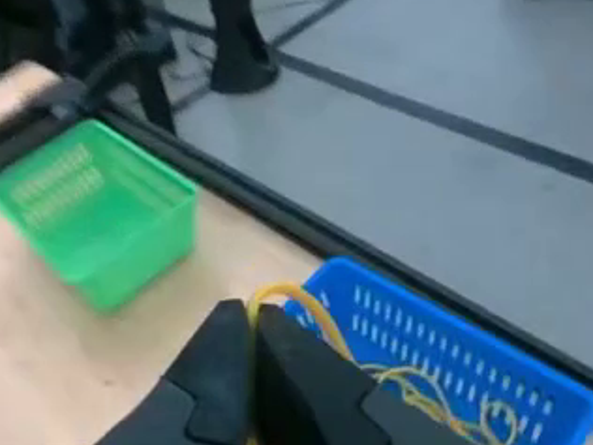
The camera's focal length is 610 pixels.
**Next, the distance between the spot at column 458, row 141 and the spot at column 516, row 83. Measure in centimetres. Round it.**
Best guess: 34 centimetres.

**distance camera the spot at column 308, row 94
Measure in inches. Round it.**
Depth: 82 inches.

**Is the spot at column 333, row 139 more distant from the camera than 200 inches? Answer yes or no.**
no

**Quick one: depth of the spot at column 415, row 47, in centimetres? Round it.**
About 222 centimetres from the camera.

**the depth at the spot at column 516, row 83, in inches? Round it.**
The depth is 79 inches.

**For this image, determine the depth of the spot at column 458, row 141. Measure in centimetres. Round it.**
The depth is 184 centimetres.

